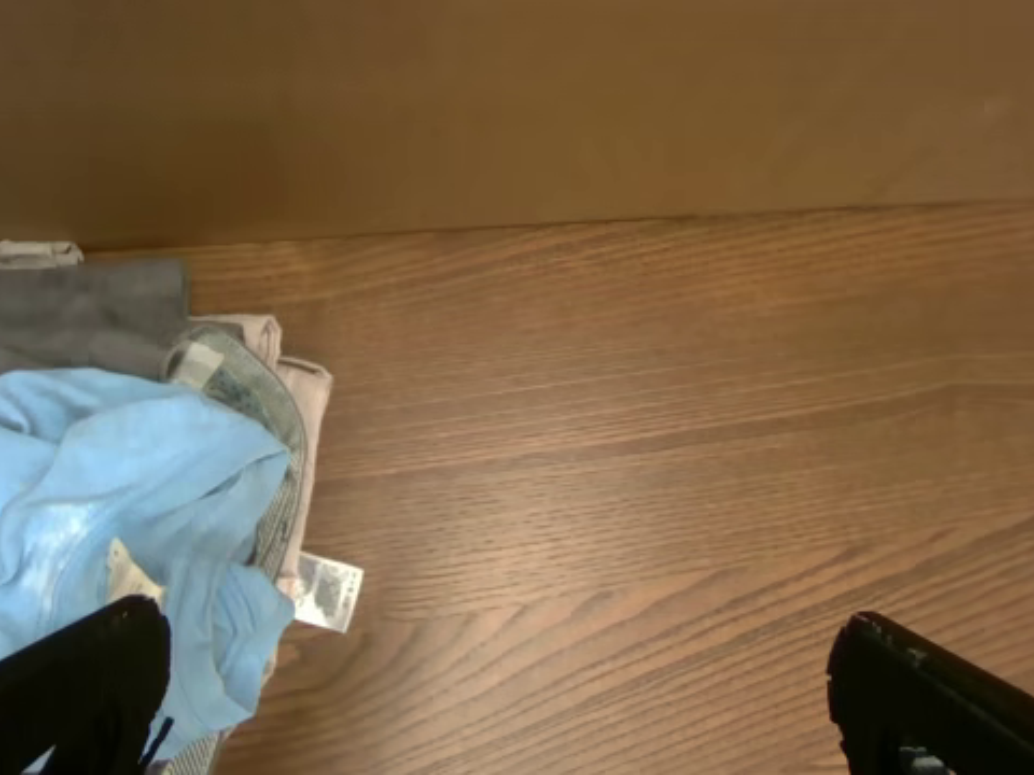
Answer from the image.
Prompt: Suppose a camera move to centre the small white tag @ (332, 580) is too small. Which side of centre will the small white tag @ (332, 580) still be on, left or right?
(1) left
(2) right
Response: (1) left

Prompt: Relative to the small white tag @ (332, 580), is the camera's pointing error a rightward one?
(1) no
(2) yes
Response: (2) yes

